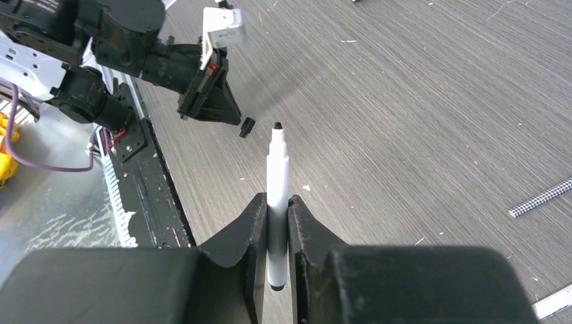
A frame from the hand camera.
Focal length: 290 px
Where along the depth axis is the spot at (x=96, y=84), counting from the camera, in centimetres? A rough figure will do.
51 cm.
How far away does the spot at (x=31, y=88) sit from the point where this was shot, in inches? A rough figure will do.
17 in.
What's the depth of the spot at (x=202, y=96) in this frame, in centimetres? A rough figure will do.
39 cm.
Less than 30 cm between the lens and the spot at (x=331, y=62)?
Nope.
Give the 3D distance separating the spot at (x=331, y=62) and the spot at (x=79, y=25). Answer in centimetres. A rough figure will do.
33 cm.
